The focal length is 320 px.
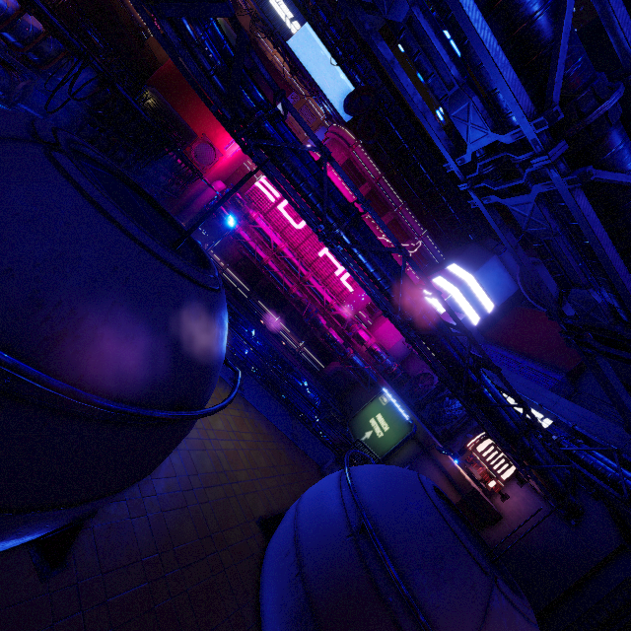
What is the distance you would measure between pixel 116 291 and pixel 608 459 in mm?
25129

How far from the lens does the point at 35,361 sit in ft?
11.9

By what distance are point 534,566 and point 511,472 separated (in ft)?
15.7

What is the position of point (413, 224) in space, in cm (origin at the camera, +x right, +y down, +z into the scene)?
(1365, -1269, 4391)

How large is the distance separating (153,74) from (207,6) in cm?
4694

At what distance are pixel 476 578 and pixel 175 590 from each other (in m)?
6.62

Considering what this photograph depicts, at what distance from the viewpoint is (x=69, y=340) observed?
3812mm

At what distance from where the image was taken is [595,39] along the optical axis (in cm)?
4166

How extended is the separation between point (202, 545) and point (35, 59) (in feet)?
77.6

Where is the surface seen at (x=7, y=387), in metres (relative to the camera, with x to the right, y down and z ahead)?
(-3.40, 0.80, 3.49)

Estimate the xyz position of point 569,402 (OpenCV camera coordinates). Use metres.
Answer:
(18.52, 6.37, 23.02)

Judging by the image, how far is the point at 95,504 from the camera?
514 cm

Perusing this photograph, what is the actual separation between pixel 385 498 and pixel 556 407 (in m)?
22.2

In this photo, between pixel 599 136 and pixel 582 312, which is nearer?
pixel 599 136

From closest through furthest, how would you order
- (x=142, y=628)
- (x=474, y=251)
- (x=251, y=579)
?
1. (x=142, y=628)
2. (x=251, y=579)
3. (x=474, y=251)

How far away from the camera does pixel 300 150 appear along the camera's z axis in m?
12.8

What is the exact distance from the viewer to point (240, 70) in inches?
418

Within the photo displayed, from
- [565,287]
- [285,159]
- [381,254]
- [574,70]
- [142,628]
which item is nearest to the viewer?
[574,70]

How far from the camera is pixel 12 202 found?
370 cm

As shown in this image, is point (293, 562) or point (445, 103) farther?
point (293, 562)

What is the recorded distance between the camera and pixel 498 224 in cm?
752

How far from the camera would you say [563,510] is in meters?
17.2

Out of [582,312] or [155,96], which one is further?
[155,96]
